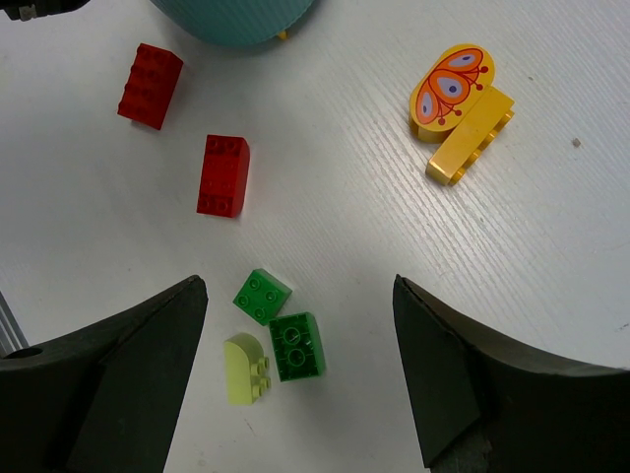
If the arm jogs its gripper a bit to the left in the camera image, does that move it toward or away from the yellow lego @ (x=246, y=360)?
toward
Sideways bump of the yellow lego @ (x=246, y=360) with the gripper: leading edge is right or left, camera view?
left
